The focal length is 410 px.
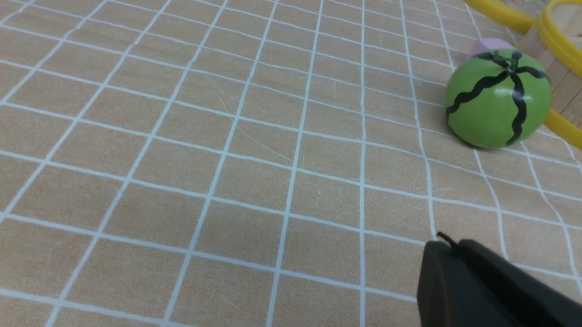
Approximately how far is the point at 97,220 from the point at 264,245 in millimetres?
89

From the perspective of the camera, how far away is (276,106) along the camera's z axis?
318 millimetres

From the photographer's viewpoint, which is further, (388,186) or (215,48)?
(215,48)

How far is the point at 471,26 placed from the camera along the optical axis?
20.23 inches

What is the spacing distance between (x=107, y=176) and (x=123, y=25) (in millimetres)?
168

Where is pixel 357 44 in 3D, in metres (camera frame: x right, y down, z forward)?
(0.065, -0.126, 0.416)

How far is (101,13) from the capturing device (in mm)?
350

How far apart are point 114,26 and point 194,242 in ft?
0.72

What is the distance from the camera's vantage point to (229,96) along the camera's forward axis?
1.025ft

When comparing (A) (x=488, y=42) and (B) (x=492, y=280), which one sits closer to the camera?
(B) (x=492, y=280)

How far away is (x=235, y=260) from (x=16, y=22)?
26.1cm

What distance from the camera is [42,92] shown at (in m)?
0.27

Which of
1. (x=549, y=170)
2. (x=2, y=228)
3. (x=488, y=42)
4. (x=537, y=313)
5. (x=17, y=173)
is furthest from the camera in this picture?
(x=488, y=42)

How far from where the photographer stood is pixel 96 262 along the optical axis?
20.2 cm

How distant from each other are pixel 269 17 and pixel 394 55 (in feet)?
0.43

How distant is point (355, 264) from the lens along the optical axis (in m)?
0.23

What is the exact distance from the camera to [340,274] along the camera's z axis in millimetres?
228

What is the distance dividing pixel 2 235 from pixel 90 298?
2.22 inches

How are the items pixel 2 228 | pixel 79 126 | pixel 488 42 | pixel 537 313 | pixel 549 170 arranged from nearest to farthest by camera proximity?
1. pixel 537 313
2. pixel 2 228
3. pixel 79 126
4. pixel 549 170
5. pixel 488 42

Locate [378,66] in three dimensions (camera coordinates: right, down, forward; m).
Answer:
(0.082, -0.098, 0.395)

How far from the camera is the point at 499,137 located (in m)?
0.31

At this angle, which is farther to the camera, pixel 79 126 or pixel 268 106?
pixel 268 106

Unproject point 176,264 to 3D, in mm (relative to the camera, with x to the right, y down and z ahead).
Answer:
(-60, 49, 211)
